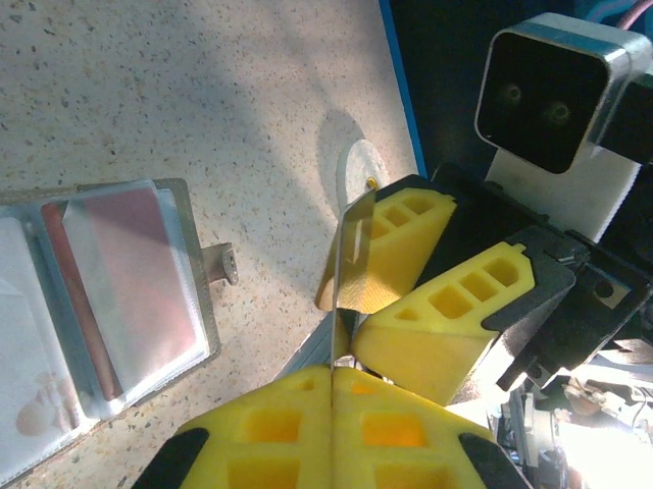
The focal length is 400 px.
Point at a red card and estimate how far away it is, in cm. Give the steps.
Location: (133, 265)
Endpoints: (104, 194), (159, 368)
Size in pixels = sqrt((159 - 104)^2 + (368 - 194)^2) = 182 px
Actual size ≈ 8.5 cm
Distance from the camera = focal length * actual size / size in pixels = 400 * 8.5 / 182 = 18.7 cm
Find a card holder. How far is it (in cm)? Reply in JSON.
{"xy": [112, 285], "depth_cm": 17.2}
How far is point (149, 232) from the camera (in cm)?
19.1
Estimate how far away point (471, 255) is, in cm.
17.1
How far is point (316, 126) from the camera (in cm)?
35.8
